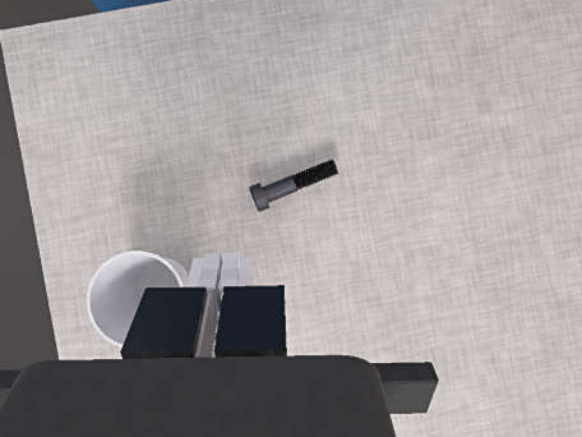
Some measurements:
**Question:** By how much does the camera's distance to the spot at <539, 183> exceed its distance to the cup @ <126, 289>? Tell me briefly.
**Answer:** Along the optical axis, the spot at <539, 183> is offset behind the cup @ <126, 289> by 6.5 centimeters.

**Question:** How far does the spot at <29, 254> lie from the point of view of this shot? Tell me briefly.
**Answer:** Relative to the camera, the spot at <29, 254> sits at a depth of 130.3 centimeters.

**Question:** How far is the spot at <581, 47> from where the picture was taken? Tell me briefly.
**Answer:** From where the picture was taken, the spot at <581, 47> is about 46.7 centimeters away.

**Question:** From this vantage point, how far off is the spot at <345, 288>? Tell me briefly.
**Answer:** The camera sees the spot at <345, 288> at a depth of 43.7 centimeters.

**Question:** If I'm looking through this camera, how far away is the bolt @ <291, 184>? Tell me briefly.
**Answer:** The depth of the bolt @ <291, 184> is 41.1 centimeters.

**Question:** Tell me how far into the scene the spot at <383, 40> sits, measured from the camera. Tell me briefly.
**Answer:** In this image, the depth of the spot at <383, 40> is roughly 44.9 centimeters.

